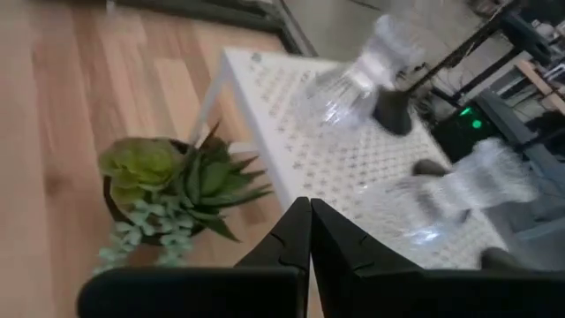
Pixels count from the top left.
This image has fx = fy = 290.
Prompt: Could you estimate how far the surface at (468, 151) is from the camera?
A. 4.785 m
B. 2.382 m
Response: B.

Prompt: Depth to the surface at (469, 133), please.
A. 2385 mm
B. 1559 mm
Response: A.

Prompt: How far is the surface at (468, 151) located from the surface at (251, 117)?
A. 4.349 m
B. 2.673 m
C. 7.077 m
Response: B.

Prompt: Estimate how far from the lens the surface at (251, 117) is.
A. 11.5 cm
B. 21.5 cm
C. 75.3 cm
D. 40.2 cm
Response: B.

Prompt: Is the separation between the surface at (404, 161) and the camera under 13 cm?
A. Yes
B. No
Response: B.

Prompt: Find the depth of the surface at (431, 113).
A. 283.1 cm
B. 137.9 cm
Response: A.

